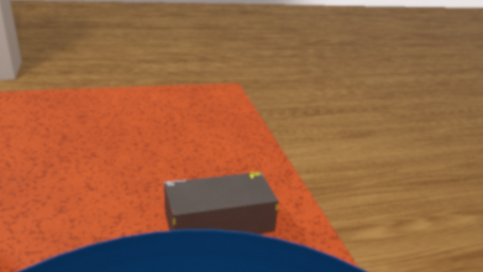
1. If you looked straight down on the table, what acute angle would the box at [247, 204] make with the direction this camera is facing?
72°
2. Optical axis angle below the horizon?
28°
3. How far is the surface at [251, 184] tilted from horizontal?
0°
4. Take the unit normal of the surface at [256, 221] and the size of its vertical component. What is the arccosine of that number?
90°
